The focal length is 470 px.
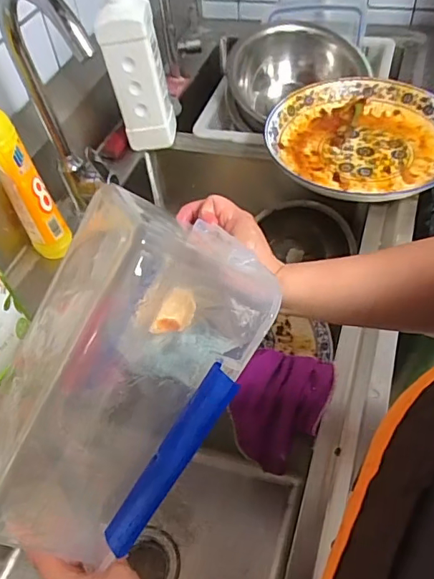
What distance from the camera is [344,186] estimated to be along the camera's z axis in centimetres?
75.4

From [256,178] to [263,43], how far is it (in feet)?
0.943

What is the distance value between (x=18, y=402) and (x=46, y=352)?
49 mm

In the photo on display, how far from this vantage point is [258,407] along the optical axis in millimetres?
534

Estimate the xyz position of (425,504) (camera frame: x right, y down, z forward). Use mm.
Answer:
(104, 110, 216)

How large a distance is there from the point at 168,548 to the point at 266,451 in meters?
0.232

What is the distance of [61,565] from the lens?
355 millimetres

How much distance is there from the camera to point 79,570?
0.365 metres

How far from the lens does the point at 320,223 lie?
904mm

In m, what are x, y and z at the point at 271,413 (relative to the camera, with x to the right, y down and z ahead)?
(0.063, 0.153, 0.530)

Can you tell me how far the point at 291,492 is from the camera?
675mm

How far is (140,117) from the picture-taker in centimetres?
85.9

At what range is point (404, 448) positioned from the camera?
0.252 metres

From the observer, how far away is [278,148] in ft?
2.621

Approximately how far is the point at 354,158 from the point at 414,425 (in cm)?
61.4

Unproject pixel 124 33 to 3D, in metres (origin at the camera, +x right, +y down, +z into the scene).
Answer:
(-0.135, -0.352, 0.778)
